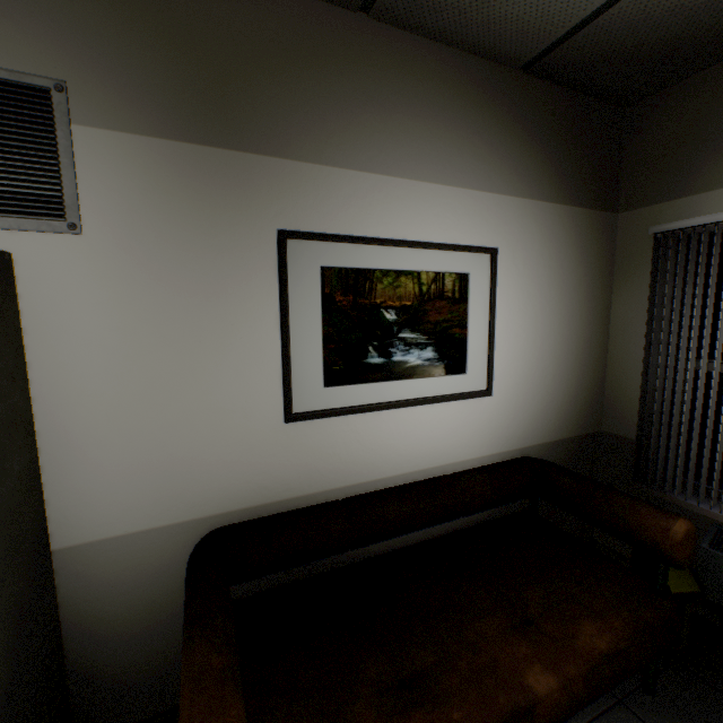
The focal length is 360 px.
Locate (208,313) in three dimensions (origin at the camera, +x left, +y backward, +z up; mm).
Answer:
(661, -1561, 207)

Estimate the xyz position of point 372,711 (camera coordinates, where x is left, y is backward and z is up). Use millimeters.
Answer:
(-37, -1251, -1210)

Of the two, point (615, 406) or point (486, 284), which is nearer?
point (486, 284)

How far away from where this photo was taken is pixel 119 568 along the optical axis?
153 cm

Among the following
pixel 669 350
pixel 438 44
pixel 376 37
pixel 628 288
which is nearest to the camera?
pixel 376 37

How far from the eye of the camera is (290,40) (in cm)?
157

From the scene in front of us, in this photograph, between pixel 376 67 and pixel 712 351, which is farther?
pixel 712 351

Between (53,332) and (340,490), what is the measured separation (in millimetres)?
1428

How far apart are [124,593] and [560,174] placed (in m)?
3.26

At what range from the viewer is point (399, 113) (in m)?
1.82

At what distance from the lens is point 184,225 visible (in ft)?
4.88

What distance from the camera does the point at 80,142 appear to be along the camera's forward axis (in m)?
1.32

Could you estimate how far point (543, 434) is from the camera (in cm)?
253

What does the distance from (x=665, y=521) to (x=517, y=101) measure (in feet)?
7.75

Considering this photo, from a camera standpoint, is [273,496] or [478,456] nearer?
[273,496]

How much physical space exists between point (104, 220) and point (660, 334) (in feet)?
10.3

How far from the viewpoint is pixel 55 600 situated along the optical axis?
1354mm

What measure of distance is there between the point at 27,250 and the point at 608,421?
3496mm

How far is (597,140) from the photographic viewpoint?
7.93ft

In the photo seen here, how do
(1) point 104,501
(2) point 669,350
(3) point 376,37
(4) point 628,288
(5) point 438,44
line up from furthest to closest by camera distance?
(4) point 628,288, (2) point 669,350, (5) point 438,44, (3) point 376,37, (1) point 104,501

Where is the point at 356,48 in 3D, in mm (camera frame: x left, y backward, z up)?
(24, -1692, 1468)

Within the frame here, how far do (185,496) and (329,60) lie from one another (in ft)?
6.80

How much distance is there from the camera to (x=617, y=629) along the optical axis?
5.10 feet
